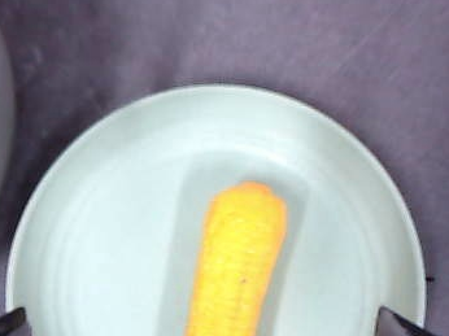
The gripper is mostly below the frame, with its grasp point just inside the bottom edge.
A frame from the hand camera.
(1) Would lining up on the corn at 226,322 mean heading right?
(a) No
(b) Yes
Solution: b
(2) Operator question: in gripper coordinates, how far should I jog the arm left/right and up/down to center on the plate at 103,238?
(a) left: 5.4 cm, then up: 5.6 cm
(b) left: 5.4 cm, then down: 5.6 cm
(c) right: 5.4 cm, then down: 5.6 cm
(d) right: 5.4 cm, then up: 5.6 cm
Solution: b
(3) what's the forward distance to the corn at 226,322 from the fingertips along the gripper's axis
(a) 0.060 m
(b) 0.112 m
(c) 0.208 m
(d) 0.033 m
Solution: b
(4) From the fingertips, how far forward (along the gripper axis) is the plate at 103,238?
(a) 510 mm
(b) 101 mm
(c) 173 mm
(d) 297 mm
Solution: c
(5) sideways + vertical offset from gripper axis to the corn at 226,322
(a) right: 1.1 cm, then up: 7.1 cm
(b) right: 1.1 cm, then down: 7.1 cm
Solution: b
